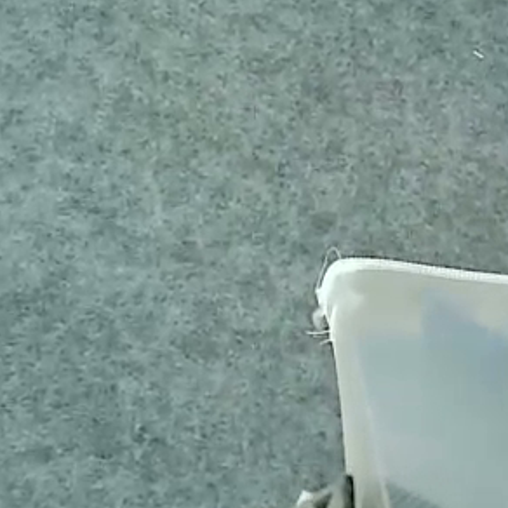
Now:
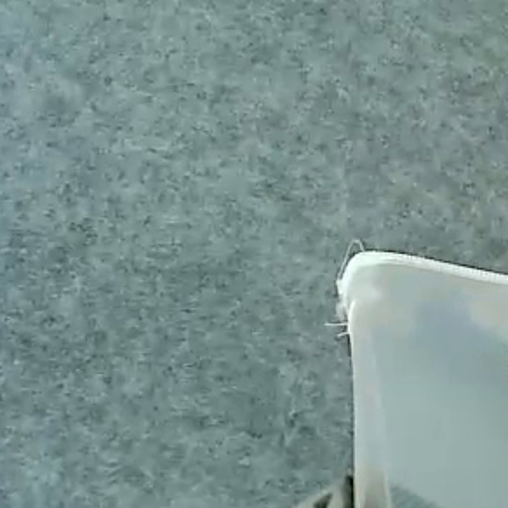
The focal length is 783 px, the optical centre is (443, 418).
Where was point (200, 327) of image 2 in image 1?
[26, 359]
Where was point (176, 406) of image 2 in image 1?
[15, 443]
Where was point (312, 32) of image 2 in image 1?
[91, 37]
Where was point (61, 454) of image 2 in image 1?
out of view
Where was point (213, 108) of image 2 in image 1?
[1, 134]
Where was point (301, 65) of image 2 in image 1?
[85, 73]
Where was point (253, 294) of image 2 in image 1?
[75, 315]
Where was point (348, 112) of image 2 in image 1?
[142, 111]
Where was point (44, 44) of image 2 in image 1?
out of view
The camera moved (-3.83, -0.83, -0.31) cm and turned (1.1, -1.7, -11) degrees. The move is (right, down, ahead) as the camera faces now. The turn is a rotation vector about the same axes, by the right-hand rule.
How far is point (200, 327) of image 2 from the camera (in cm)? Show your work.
Match in image 1: (26, 359)
Lens distortion: small
Without the rotation = (26, 359) rotated by (-1.1, 1.7, 11) degrees = (73, 300)
Disparity in x = 73 - 200 = -127 px
Pixels from centre = 73 - 443 = -370 px
Depth = (focal length * move right - pixels from centre * move ahead) / disparity = (783 * (-3.83) - (-370) * (-0.31)) / (-127) = (-2998.89 - 114.7) / (-127) = -3113.59 / (-127) = 24.5 cm
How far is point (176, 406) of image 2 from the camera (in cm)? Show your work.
Match in image 1: (15, 443)
Lens distortion: small
Without the rotation = (15, 443) rotated by (-1.1, 1.7, 11) degrees = (46, 379)
Disparity in x = 46 - 176 = -130 px
Pixels from centre = 46 - 443 = -397 px
Depth = (focal length * move right - pixels from centre * move ahead) / disparity = (783 * (-3.83) - (-397) * (-0.31)) / (-130) = (-2998.89 - 123.07) / (-130) = -3121.96 / (-130) = 24.0 cm
